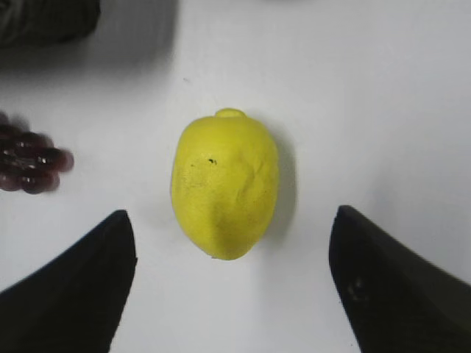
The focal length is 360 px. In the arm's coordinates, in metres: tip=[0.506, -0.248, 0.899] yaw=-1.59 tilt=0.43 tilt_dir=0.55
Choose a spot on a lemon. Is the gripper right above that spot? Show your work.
Lemon: pixel (225, 184)
Going straight down, the gripper lands at: (258, 207)
Offset right in the image ≈ -0.015 m
Offset up in the image ≈ 0.012 m
Image right, in the arm's axes = (cos(yaw), sin(yaw)) = (cos(-1.59), sin(-1.59)) = (-0.019, -1.000)
Image up, in the arm's axes = (-sin(yaw), cos(yaw)) = (1.000, -0.019)
Move = offset right × image right + offset up × image up = -0.015 × (-0.019, -1.000) + 0.012 × (1.000, -0.019) = (0.012, 0.015) m
Target = tip + move = (0.506, -0.248) + (0.012, 0.015) = (0.518, -0.233) m
Length of the move = √(0.012² + 0.015²) = 0.019 m
Lined up (within 0.02 m)? 0.019 < 0.02, so yes
